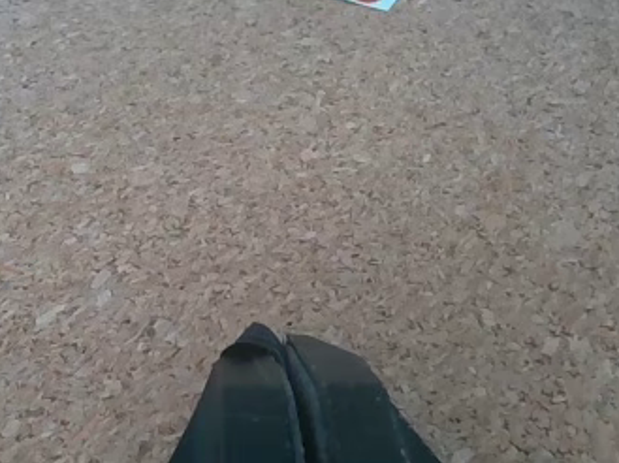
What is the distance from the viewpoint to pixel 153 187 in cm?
13.4

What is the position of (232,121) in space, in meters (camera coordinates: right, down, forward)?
(-0.016, -0.022, 0.149)

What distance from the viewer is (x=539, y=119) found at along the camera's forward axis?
151 millimetres

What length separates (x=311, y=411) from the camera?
0.257 ft

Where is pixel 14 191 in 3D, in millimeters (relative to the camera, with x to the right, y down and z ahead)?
(-55, -8, 133)

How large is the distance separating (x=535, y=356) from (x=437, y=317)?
0.015 meters

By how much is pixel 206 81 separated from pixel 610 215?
0.272 ft

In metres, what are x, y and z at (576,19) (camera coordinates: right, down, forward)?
(0.059, -0.047, 0.178)

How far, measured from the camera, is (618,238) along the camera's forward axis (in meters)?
0.128

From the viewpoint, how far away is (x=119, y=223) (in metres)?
0.128

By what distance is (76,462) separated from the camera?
0.310ft

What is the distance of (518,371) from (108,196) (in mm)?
75

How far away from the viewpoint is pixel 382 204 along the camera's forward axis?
0.435 feet

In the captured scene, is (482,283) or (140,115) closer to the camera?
(482,283)

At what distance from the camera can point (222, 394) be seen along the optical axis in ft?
0.268

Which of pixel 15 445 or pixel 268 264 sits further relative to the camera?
pixel 268 264

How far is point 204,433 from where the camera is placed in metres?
0.076

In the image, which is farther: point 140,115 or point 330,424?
point 140,115

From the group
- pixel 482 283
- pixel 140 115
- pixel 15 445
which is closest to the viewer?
pixel 15 445

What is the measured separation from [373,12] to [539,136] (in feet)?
0.180

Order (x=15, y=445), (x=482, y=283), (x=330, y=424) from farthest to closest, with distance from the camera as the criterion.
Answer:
(x=482, y=283), (x=15, y=445), (x=330, y=424)

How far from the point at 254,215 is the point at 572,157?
60 mm

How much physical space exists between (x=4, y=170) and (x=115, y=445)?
0.216 ft
